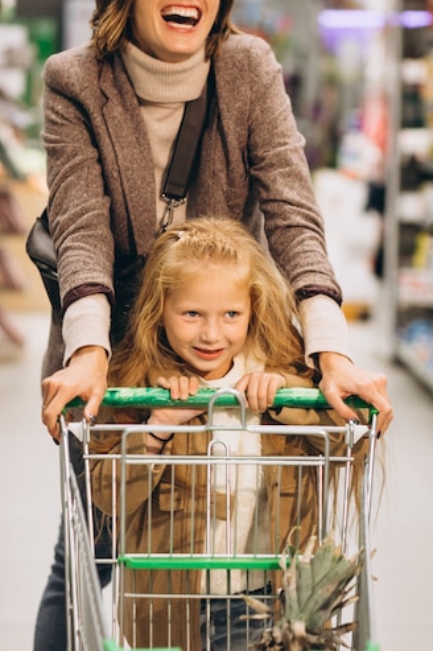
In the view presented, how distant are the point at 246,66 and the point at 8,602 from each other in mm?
2230

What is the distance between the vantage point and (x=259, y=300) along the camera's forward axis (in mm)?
2318

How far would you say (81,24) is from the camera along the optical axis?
15.7m

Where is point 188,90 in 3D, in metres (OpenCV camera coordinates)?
(-0.05, -0.42, 2.44)

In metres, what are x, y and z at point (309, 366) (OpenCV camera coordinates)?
(0.16, 0.07, 2.31)

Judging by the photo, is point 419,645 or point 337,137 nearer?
point 419,645

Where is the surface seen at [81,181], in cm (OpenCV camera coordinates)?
(-24, -25, 238)

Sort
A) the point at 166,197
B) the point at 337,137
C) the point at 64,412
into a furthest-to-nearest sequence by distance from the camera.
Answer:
the point at 337,137, the point at 166,197, the point at 64,412

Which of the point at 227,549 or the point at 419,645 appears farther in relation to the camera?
the point at 419,645

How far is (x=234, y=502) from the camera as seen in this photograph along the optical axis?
2239mm

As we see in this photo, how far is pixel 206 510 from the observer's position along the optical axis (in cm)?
224

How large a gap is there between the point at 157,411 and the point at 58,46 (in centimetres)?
1421

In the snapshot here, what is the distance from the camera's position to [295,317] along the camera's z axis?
2.45 meters

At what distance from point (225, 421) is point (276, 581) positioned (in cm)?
28

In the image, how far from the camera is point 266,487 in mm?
2241

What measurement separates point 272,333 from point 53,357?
448mm

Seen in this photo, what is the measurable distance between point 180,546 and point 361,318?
711cm

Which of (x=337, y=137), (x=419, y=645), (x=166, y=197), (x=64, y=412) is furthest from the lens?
(x=337, y=137)

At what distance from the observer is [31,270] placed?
9406mm

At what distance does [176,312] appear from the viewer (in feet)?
7.39

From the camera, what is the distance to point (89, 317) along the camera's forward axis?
7.19 feet

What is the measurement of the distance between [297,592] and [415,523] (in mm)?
3200

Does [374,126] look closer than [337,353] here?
No
